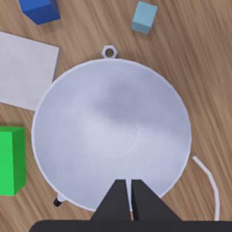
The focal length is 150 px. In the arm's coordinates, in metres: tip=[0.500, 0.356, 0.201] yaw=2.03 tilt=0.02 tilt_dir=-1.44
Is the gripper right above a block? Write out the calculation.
Block: at (144, 17)
Where the gripper would land: (122, 140)
Gap right in the image ≈ 0.023 m
Gap up in the image ≈ 0.163 m
Image right, in the arm's axes = (cos(yaw), sin(yaw)) = (cos(2.03), sin(2.03)) = (-0.443, 0.896)
Image up, in the arm's axes = (-sin(yaw), cos(yaw)) = (-0.896, -0.443)
Move = gap right × image right + gap up × image up = 0.023 × (-0.443, 0.896) + 0.163 × (-0.896, -0.443) = (-0.156, -0.052) m
New position = tip + move = (0.500, 0.356) + (-0.156, -0.052) = (0.344, 0.304) m
Distance to move = √((-0.156)² + (-0.052)²) = 0.164 m
Lined up (within 0.02 m)? 0.164 ≥ 0.02, so no
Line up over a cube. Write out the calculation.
Cube: at (40, 10)
Where the gripper would land: (122, 140)
Gap right in the image ≈ -0.103 m
Gap up in the image ≈ 0.170 m
Image right, in the arm's axes = (cos(yaw), sin(yaw)) = (cos(2.03), sin(2.03)) = (-0.443, 0.896)
Image up, in the arm's axes = (-sin(yaw), cos(yaw)) = (-0.896, -0.443)
Move = gap right × image right + gap up × image up = -0.103 × (-0.443, 0.896) + 0.170 × (-0.896, -0.443) = (-0.107, -0.168) m
New position = tip + move = (0.500, 0.356) + (-0.107, -0.168) = (0.393, 0.188) m
Distance to move = √((-0.107)² + (-0.168)²) = 0.199 m
Already lined up (within 0.02 m)? 0.199 ≥ 0.02, so no
